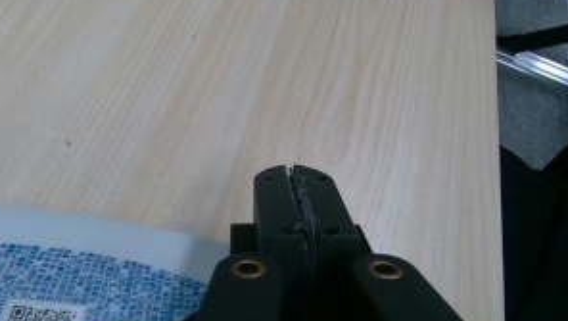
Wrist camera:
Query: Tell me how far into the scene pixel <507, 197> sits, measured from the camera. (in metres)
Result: 0.278
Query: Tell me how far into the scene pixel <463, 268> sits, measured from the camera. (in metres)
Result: 0.154
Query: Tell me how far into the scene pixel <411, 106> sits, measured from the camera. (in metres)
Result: 0.185
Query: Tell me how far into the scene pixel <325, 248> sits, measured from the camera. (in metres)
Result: 0.079
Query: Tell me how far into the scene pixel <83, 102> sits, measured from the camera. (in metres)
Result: 0.142
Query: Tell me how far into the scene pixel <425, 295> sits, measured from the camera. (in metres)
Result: 0.066
